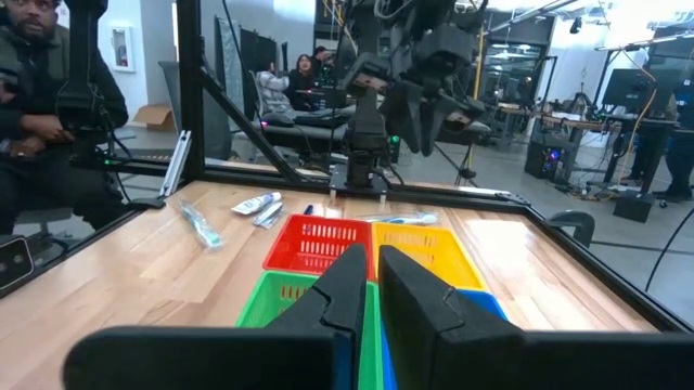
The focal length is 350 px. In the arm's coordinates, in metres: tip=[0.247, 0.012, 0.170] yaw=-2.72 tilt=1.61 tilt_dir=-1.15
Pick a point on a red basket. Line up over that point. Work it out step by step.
Red basket: pixel (315, 238)
Going straight down, the gripper lands: below the image
Gap right in the image ≈ -0.037 m
Gap up in the image ≈ 0.350 m
Image right, in the arm's axes = (cos(yaw), sin(yaw)) = (cos(-2.72), sin(-2.72)) = (-0.912, -0.409)
Image up, in the arm's axes = (-sin(yaw), cos(yaw)) = (0.409, -0.912)
Move = gap right · image right + gap up · image up = -0.037 · (-0.912, -0.409) + 0.350 · (0.409, -0.912) = (0.177, -0.304) m
Goal = tip + move = (0.247, 0.012) + (0.177, -0.304) = (0.424, -0.292) m
Length of the move = √(0.177² + (-0.304)²) = 0.352 m
Lined up to begin with (within 0.02 m)? 0.352 ≥ 0.02, so no
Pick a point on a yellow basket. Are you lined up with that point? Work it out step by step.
Yellow basket: pixel (429, 244)
Going straight down, the gripper lands: below the image
Gap right in the image ≈ 0.122 m
Gap up in the image ≈ 0.348 m
Image right, in the arm's axes = (cos(yaw), sin(yaw)) = (cos(-2.72), sin(-2.72)) = (-0.912, -0.409)
Image up, in the arm's axes = (-sin(yaw), cos(yaw)) = (0.409, -0.912)
Move = gap right · image right + gap up · image up = 0.122 · (-0.912, -0.409) + 0.348 · (0.409, -0.912) = (0.031, -0.367) m
Goal = tip + move = (0.247, 0.012) + (0.031, -0.367) = (0.278, -0.355) m
Length of the move = √(0.031² + (-0.367)²) = 0.368 m
Lined up (within 0.02 m)? 0.368 ≥ 0.02, so no
